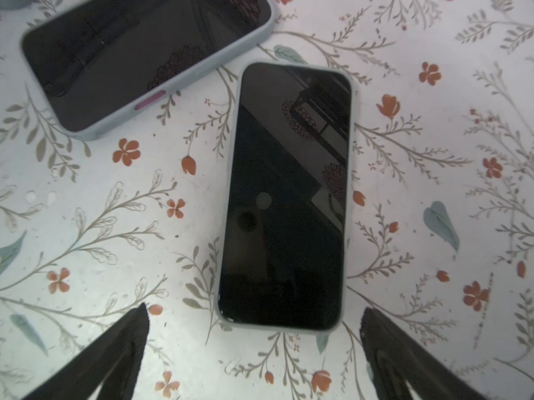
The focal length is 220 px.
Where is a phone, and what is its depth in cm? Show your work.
Position in the image: (281, 277)
Opposite edges: (277, 326), (300, 64)
Size in the image = √((300 − 277)² + (326 − 64)²) = 263 px
True size ≈ 15.1 cm
Distance = focal length × true size ÷ size in the image = 220 × 15.1 ÷ 263 = 12.6 cm
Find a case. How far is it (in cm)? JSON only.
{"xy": [248, 42], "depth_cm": 14.6}
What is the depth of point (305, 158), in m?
0.139
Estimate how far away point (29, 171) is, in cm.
13.6
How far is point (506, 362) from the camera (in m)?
0.138
